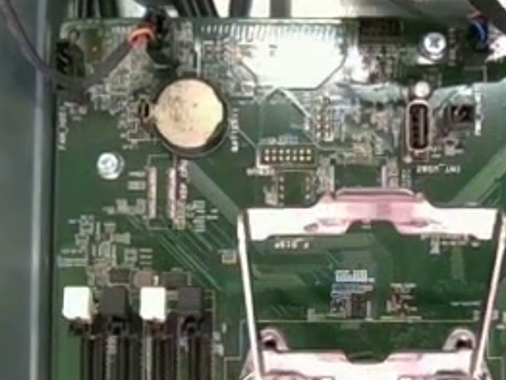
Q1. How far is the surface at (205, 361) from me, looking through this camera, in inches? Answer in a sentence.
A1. The camera sees the surface at (205, 361) at a depth of 8.6 inches.

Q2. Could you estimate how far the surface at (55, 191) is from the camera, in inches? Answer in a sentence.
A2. The camera is separated from the surface at (55, 191) by 9.2 inches.

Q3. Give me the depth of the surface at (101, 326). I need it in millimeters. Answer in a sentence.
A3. Along the camera's viewing axis, the surface at (101, 326) is 217 millimeters out.

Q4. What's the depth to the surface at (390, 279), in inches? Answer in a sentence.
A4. The distance from the camera to the surface at (390, 279) is 8.6 inches.

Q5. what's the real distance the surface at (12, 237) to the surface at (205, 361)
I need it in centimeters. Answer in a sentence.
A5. A string stretched from the surface at (12, 237) to the surface at (205, 361) would measure 6.2 centimeters.

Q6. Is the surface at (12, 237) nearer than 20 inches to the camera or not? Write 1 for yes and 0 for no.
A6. 1

